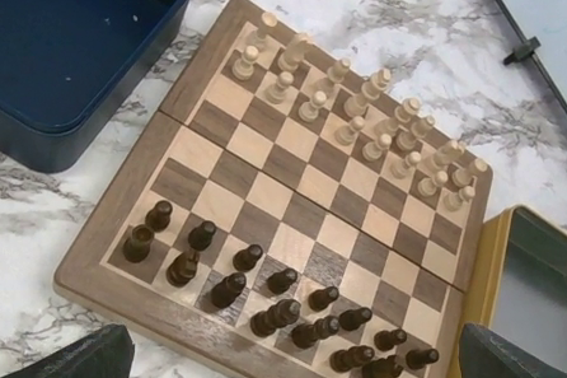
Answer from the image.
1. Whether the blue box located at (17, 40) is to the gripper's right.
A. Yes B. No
B
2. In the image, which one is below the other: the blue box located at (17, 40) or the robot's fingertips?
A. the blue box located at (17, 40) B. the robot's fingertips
B
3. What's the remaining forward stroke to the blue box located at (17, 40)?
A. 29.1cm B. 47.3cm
A
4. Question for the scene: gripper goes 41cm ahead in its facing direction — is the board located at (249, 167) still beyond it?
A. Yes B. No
B
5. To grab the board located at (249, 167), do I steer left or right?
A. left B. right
A
